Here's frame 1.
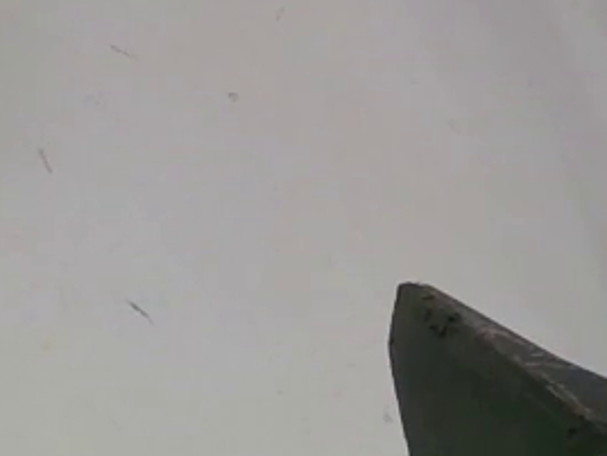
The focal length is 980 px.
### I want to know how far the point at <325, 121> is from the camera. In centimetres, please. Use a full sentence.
The estimated depth of the point at <325, 121> from the camera is 48.0 cm.

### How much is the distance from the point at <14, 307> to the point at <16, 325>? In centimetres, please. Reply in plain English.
Straight-line distance, the point at <14, 307> to the point at <16, 325>: 0.7 cm.

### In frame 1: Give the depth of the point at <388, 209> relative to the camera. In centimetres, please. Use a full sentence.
The distance from the camera to the point at <388, 209> is 49.2 cm.

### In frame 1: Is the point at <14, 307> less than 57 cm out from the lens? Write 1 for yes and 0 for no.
1

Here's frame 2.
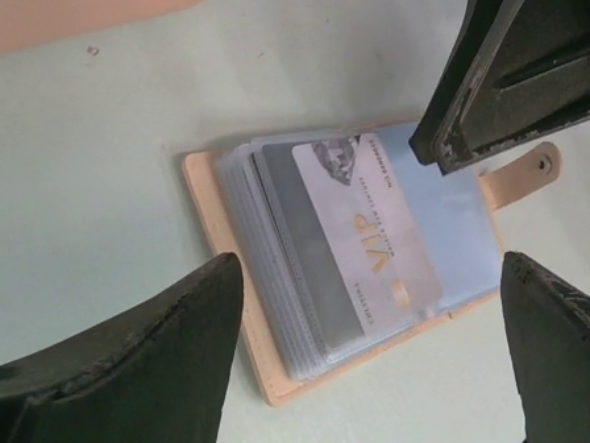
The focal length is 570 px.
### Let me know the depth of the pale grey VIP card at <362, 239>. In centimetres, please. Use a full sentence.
From where the picture was taken, the pale grey VIP card at <362, 239> is about 24.4 cm away.

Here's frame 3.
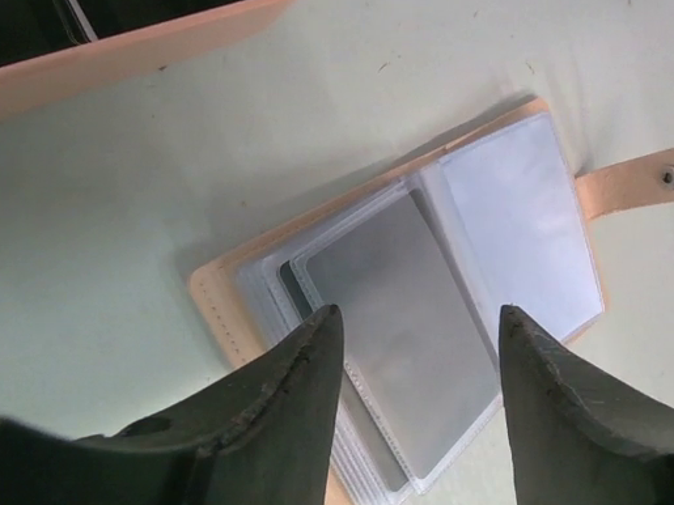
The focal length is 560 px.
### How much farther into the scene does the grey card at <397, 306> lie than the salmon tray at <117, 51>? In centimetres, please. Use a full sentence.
The depth of the grey card at <397, 306> exceeds that of the salmon tray at <117, 51> by 5.4 cm.

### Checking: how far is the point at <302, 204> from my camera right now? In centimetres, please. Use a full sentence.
The estimated depth of the point at <302, 204> from the camera is 19.1 cm.

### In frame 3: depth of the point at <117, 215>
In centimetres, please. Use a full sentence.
The point at <117, 215> appears at a camera distance of 17.0 cm.

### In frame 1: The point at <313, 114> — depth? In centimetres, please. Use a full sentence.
The point at <313, 114> is at a depth of 47.7 cm.

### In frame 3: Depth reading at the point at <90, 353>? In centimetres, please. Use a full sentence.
Measured from the camera, the point at <90, 353> is 16.9 cm away.

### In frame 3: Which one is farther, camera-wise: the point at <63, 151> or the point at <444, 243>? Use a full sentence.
Ranking the point at <63, 151> and the point at <444, 243> by depth, the farther comes out as the point at <444, 243>.

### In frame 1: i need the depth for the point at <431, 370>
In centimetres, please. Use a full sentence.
From the lens, the point at <431, 370> is about 13.5 cm away.

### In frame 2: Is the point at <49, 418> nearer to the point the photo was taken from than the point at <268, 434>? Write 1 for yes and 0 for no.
1

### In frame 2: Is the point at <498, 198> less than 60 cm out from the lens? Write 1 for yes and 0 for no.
1

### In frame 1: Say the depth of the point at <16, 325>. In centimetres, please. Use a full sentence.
The camera is separated from the point at <16, 325> by 35.4 cm.

